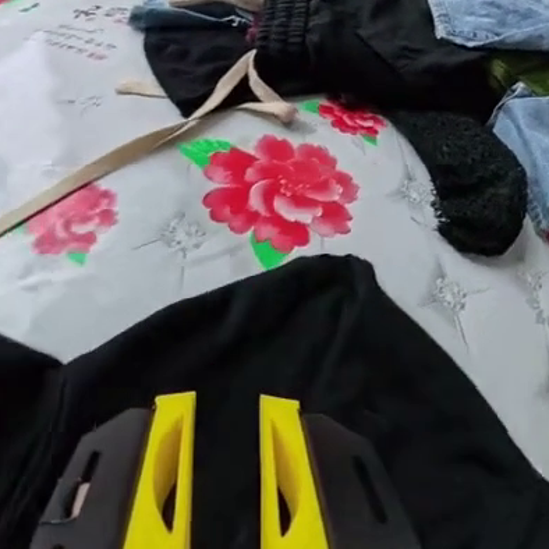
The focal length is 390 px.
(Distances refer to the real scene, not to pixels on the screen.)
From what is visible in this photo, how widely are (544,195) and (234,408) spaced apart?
539mm

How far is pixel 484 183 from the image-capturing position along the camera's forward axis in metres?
0.506

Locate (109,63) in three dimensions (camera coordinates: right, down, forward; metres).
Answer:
(-0.262, -0.377, 0.608)

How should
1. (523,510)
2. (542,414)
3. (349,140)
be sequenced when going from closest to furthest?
(523,510) < (542,414) < (349,140)

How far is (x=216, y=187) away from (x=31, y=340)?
265 millimetres

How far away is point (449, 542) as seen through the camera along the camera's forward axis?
25.5cm

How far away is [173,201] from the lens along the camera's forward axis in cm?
44.1

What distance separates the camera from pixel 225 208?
1.472 ft

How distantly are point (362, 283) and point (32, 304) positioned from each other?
31.6cm

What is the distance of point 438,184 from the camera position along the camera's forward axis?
0.529 meters

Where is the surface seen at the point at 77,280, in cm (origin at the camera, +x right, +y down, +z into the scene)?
(-19.4, -0.3, 36.5)

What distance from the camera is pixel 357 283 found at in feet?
1.174

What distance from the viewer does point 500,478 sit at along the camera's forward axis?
28.8cm

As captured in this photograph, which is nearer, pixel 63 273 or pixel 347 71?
pixel 63 273

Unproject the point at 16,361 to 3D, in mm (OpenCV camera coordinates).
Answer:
(-219, 61, 283)

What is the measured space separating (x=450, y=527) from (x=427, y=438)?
0.266 feet

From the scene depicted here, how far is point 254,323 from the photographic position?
0.325 m

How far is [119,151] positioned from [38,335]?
0.254 metres

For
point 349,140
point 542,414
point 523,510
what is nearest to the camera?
point 523,510

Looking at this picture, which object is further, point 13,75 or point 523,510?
point 13,75

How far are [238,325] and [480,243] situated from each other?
1.150ft

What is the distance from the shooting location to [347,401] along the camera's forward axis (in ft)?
0.958
